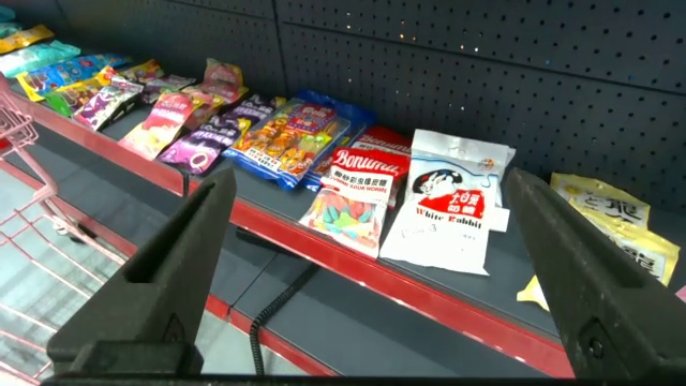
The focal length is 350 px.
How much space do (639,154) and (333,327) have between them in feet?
2.185

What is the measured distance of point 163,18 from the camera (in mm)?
834

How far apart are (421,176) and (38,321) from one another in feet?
3.727

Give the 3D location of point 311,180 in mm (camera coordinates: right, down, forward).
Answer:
(-53, -23, 581)

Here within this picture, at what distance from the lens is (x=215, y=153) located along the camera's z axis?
63.0cm

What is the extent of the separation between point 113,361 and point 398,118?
0.658m

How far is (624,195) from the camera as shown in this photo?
1.773ft

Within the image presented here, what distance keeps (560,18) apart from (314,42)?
39.8cm

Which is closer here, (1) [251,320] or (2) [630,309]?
(2) [630,309]

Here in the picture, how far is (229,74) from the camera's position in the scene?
0.826m

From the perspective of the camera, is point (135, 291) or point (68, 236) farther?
point (68, 236)

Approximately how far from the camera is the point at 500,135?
599 mm

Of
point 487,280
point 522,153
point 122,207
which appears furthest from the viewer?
point 122,207

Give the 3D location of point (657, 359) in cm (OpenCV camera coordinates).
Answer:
(5.6, 2.9, 6.3)

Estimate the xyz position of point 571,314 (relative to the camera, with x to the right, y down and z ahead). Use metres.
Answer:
(0.057, 0.030, 0.087)

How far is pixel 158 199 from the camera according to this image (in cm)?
111.6

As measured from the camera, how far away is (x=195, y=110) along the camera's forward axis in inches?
27.74

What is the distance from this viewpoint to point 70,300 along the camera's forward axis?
102.6 cm

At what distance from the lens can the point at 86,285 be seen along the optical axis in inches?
41.40

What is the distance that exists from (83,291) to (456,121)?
3.735ft

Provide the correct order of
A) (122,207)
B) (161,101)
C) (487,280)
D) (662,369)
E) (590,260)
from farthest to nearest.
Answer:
(122,207), (161,101), (487,280), (590,260), (662,369)

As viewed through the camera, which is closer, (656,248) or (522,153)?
(656,248)
